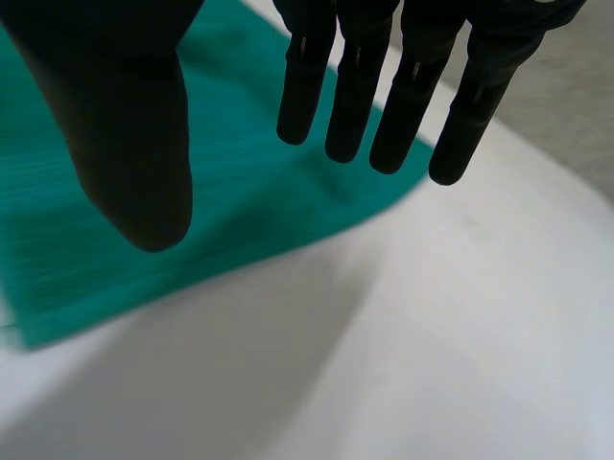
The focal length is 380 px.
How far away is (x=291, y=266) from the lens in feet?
0.766

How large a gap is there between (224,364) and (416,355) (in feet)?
0.396

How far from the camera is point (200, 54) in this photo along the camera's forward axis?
355mm

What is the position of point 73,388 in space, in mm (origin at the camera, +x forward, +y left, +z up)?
(143, 88, -62)

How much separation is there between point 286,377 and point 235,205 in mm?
114

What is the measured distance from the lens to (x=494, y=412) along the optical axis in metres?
0.229

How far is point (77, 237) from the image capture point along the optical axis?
186 mm

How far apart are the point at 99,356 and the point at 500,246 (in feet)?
1.162

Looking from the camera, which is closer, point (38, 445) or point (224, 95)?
point (38, 445)

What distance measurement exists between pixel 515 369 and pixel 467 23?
1.831 feet

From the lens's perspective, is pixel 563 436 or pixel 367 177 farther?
pixel 367 177

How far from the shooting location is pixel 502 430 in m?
0.222

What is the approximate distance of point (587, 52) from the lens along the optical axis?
548 millimetres

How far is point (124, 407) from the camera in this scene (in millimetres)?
146

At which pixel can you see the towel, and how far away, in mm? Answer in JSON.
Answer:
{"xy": [241, 192], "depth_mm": 258}

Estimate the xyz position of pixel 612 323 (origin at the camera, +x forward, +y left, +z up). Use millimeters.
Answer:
(370, -305, -95)

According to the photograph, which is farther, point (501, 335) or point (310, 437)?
point (501, 335)

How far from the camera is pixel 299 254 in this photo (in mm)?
244
